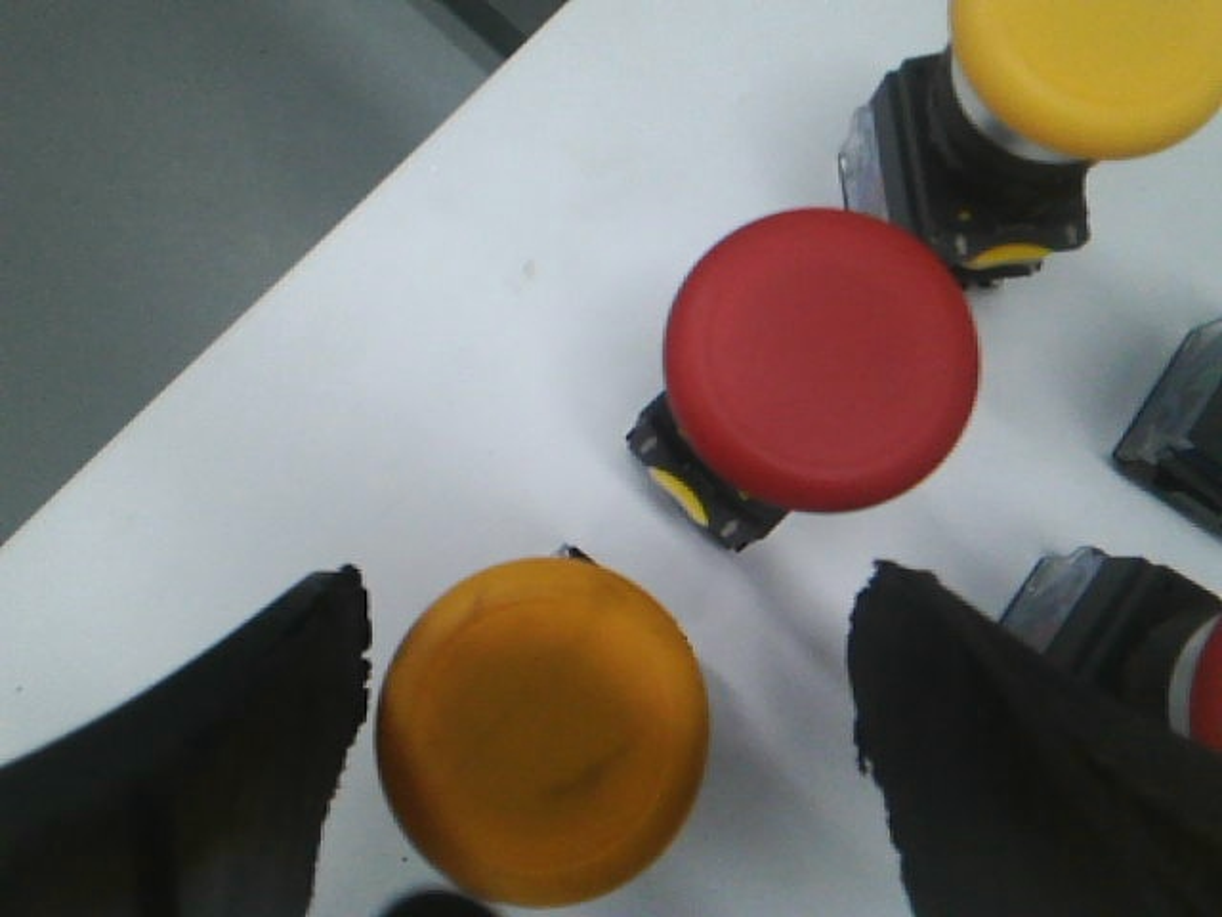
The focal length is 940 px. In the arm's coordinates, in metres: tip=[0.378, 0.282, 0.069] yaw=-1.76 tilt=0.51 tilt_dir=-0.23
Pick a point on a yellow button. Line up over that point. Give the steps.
Yellow button: pixel (545, 707)
Spot straight below the gripper: (609, 687)
Error right in the image ≈ -0.008 m
Error up in the image ≈ -0.002 m
Image right, in the arm's axes = (cos(yaw), sin(yaw)) = (cos(-1.76), sin(-1.76)) = (-0.188, -0.982)
Image up, in the arm's axes = (-sin(yaw), cos(yaw)) = (0.982, -0.188)
Move = error right × image right + error up × image up = -0.008 × (-0.188, -0.982) + (-0.002) × (0.982, -0.188) = (0.000, 0.008) m
Target = tip + move = (0.378, 0.282) + (0.000, 0.008) = (0.378, 0.290) m
Distance to move = √(0.000² + 0.008²) = 0.008 m
Lined up to begin with (within 0.02 m)? 0.008 < 0.02, so yes
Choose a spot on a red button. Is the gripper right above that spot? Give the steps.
Red button: pixel (825, 362)
Spot straight below the gripper: (609, 687)
Error right in the image ≈ 0.023 m
Error up in the image ≈ 0.039 m
Image right, in the arm's axes = (cos(yaw), sin(yaw)) = (cos(-1.76), sin(-1.76)) = (-0.188, -0.982)
Image up, in the arm's axes = (-sin(yaw), cos(yaw)) = (0.982, -0.188)
Move = error right × image right + error up × image up = 0.023 × (-0.188, -0.982) + 0.039 × (0.982, -0.188) = (0.034, -0.030) m
Target = tip + move = (0.378, 0.282) + (0.034, -0.030) = (0.412, 0.252) m
Distance to move = √(0.034² + (-0.030)²) = 0.045 m
Lined up (within 0.02 m)? 0.045 ≥ 0.02, so no
